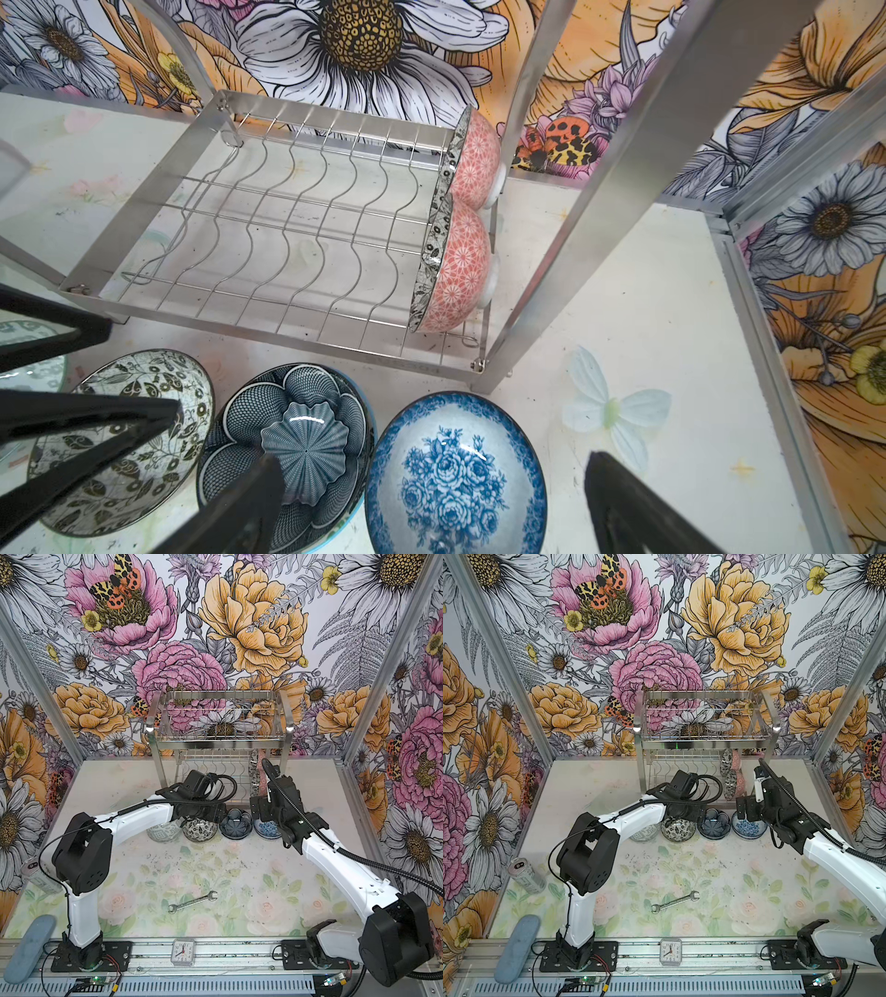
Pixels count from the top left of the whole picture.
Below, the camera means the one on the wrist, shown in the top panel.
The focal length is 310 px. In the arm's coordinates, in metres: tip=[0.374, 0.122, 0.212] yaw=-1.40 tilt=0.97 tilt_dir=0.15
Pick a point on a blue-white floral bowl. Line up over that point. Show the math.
Blue-white floral bowl: at (450, 475)
Where the gripper would land: (421, 475)
Offset right in the picture ≈ 0.023 m
Offset up in the picture ≈ 0.000 m
Picture right, in the arm's axes = (cos(yaw), sin(yaw)) = (cos(-1.40), sin(-1.40)) = (0.170, -0.985)
Picture up, in the arm's axes = (-sin(yaw), cos(yaw)) = (0.985, 0.170)
Move = offset right × picture right + offset up × picture up = 0.023 × (0.170, -0.985) + 0.000 × (0.985, 0.170) = (0.004, -0.023) m
Goal = tip + move = (0.374, 0.122) + (0.004, -0.023) = (0.378, 0.099) m
Distance to move = √(0.004² + (-0.023)²) = 0.023 m
Lined up before moving (within 0.02 m)? 0.023 ≥ 0.02, so no
